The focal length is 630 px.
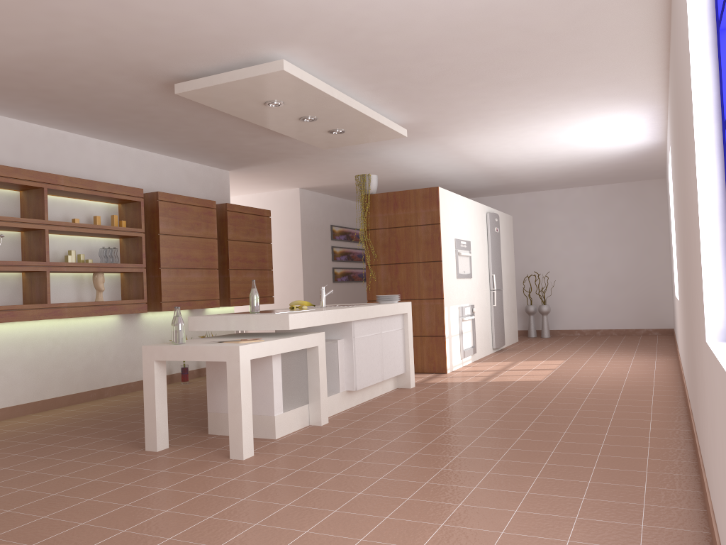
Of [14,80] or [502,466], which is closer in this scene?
[502,466]

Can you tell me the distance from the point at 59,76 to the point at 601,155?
6.24m

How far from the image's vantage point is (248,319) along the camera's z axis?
4.13 meters

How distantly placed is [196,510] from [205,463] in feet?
2.55

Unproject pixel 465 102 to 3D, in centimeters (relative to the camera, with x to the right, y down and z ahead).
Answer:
(88, -146, 539)

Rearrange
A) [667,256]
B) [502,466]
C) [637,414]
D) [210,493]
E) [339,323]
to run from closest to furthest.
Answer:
1. [210,493]
2. [502,466]
3. [637,414]
4. [339,323]
5. [667,256]

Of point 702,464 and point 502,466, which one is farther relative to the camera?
point 502,466

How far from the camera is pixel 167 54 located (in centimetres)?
405

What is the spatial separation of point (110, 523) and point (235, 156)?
16.7 ft

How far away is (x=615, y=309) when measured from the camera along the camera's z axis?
10.4 metres

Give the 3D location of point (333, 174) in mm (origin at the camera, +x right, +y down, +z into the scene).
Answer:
(-399, -1321, 8522)

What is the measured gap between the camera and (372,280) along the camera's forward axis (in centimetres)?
706

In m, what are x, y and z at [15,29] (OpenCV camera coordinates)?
(-1.98, -1.38, 3.58)

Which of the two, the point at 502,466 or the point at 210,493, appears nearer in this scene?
the point at 210,493

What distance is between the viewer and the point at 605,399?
4909 millimetres

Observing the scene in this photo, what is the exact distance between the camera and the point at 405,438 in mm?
3917

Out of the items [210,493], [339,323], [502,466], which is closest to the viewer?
[210,493]

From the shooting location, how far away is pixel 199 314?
731 centimetres

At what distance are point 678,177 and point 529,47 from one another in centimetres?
128

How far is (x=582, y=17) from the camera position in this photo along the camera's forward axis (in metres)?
3.74

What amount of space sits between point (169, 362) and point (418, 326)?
2737mm

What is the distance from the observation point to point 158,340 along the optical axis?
6.70m

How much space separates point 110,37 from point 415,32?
184 centimetres
